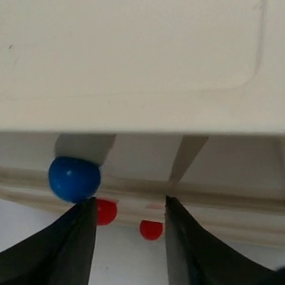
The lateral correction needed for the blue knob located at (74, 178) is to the left.
